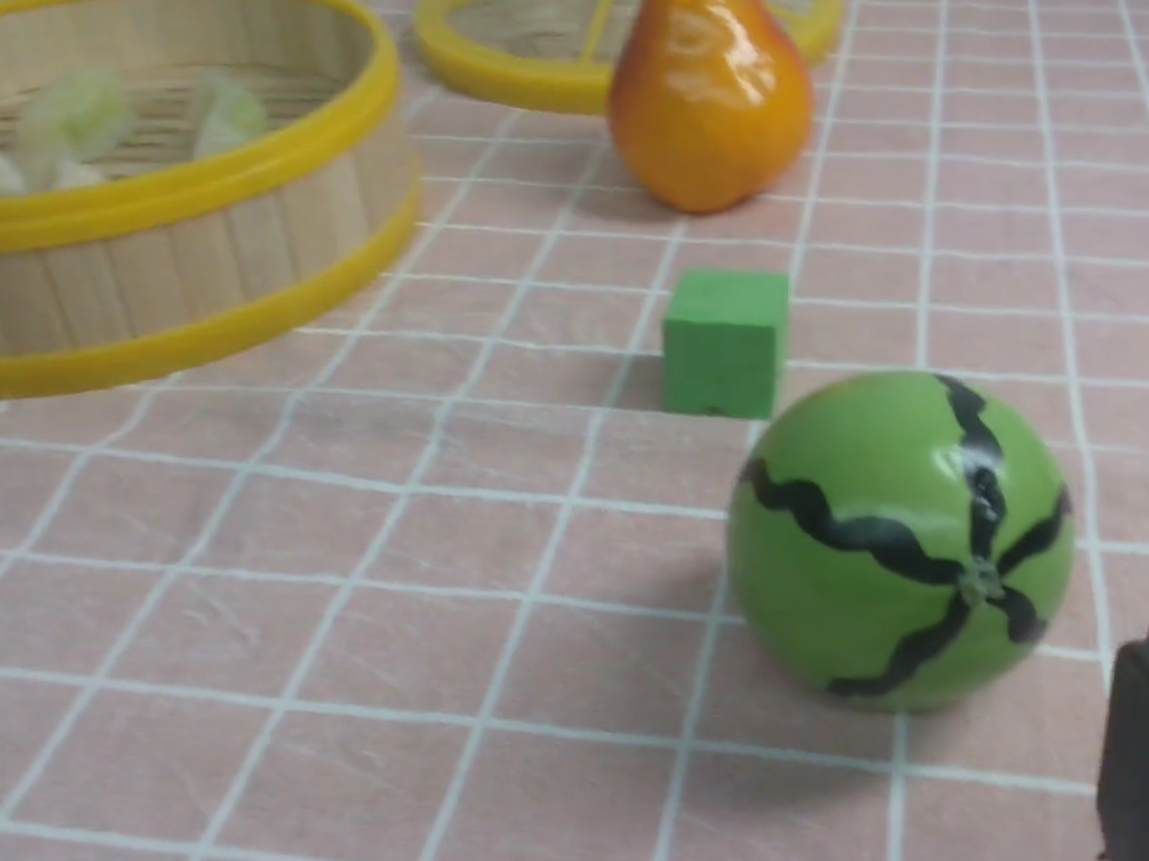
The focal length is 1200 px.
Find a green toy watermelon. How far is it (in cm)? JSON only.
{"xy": [899, 558], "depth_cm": 23.5}
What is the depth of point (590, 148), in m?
0.528
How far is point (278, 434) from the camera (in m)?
0.371
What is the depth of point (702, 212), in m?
0.476
